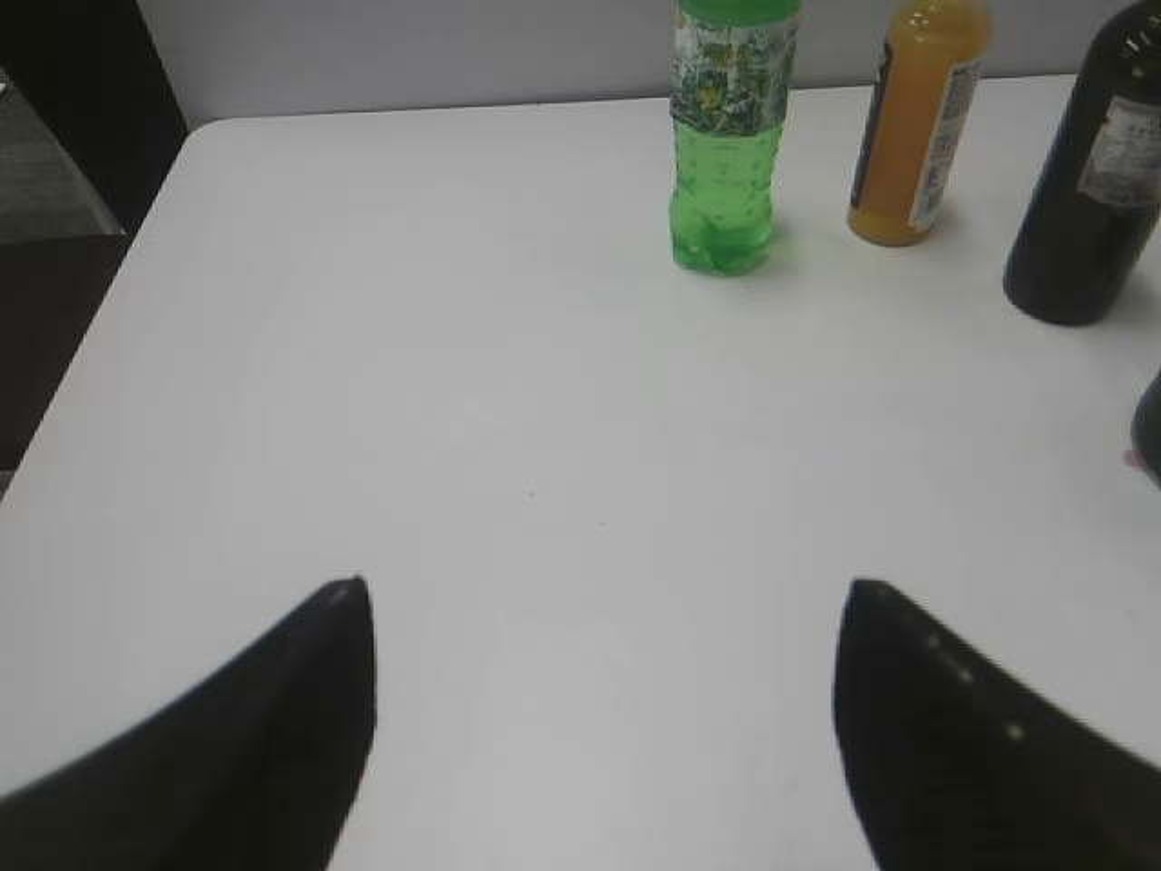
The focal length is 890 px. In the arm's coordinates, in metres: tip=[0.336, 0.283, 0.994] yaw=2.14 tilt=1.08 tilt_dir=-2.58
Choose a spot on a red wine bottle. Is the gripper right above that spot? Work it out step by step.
Red wine bottle: pixel (1094, 209)
Spot straight below the gripper: below the image
Error right in the image ~ 0.241 m
Error up in the image ~ 0.301 m
Image right, in the arm's axes = (cos(yaw), sin(yaw)) = (cos(2.14), sin(2.14)) = (-0.539, 0.842)
Image up, in the arm's axes = (-sin(yaw), cos(yaw)) = (-0.842, -0.539)
Move = error right * image right + error up * image up = 0.241 * (-0.539, 0.842) + 0.301 * (-0.842, -0.539) = (-0.383, 0.041) m
New position = tip + move = (0.336, 0.283) + (-0.383, 0.041) = (-0.047, 0.324) m
Distance to move = sqrt((-0.383)**2 + 0.041**2) = 0.385 m
Lined up (within 0.02 m)? 0.385 >= 0.02, so no
